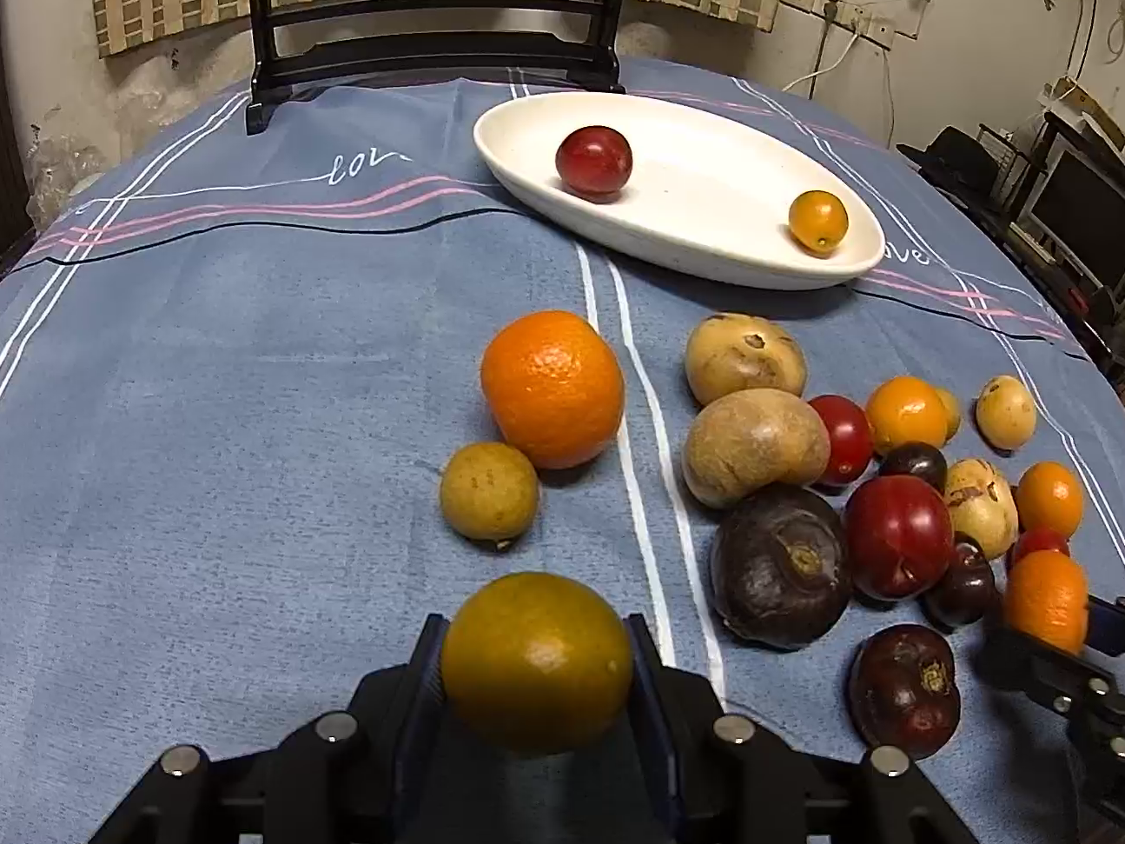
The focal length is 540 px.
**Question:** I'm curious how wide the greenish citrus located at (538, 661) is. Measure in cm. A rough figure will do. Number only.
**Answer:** 4

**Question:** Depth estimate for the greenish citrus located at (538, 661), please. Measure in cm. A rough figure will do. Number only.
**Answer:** 9

